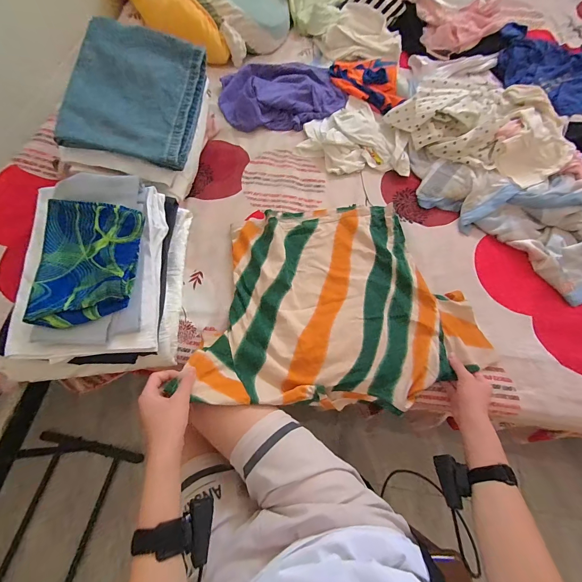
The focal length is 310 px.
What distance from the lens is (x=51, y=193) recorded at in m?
0.576

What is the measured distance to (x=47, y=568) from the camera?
938mm

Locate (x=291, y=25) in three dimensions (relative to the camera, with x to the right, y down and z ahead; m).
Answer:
(0.001, -0.953, 1.101)

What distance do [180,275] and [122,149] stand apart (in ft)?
0.934

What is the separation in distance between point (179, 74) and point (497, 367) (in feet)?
3.039

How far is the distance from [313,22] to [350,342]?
1.127 m

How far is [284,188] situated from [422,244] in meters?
0.380

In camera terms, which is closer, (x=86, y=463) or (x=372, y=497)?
(x=372, y=497)

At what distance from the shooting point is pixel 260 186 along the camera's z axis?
810 millimetres

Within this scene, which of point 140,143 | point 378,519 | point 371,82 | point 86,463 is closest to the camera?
point 378,519

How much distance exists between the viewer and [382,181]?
84.8cm

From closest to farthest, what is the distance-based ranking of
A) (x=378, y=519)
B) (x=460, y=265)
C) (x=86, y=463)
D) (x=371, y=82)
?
1. (x=378, y=519)
2. (x=460, y=265)
3. (x=371, y=82)
4. (x=86, y=463)

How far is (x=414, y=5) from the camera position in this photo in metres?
1.069

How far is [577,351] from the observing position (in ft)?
2.205

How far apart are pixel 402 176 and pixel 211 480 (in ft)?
2.800

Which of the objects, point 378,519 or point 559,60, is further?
point 559,60

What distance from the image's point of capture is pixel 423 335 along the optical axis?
2.095ft

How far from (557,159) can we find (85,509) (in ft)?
5.750

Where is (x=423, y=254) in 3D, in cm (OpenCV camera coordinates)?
(31.6, -8.7, 73.1)

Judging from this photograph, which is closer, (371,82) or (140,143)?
(140,143)

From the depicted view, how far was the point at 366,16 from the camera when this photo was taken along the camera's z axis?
1059 mm

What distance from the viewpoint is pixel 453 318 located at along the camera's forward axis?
658 mm

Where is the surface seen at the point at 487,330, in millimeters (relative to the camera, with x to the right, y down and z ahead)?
(425, 86, 664)
